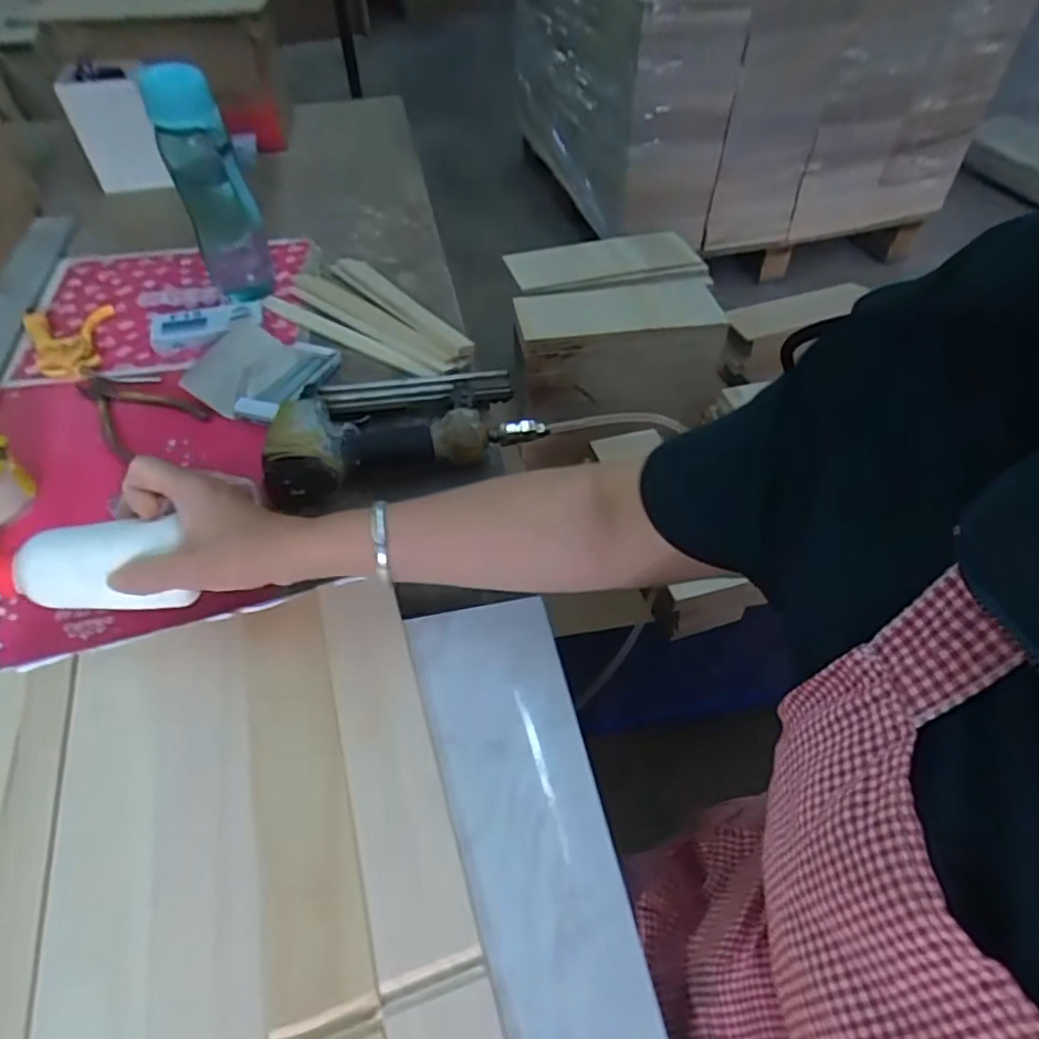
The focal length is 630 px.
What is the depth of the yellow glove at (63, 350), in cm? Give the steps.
Endpoints: (24, 316), (113, 316)
Actual size ≈ 10.3 cm
Size in the image = 113 - 24 = 89 px
Depth = focal length × actual size / size in the image = 630 × 10.3 / 89 = 72.9 cm
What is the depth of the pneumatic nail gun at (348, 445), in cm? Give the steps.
Endpoints: (267, 505), (545, 424)
Actual size ≈ 28.0 cm
Size in the image = √((545 - 267)² + (505 - 424)²) = 290 px
Depth = focal length × actual size / size in the image = 630 × 28.0 / 290 = 60.8 cm
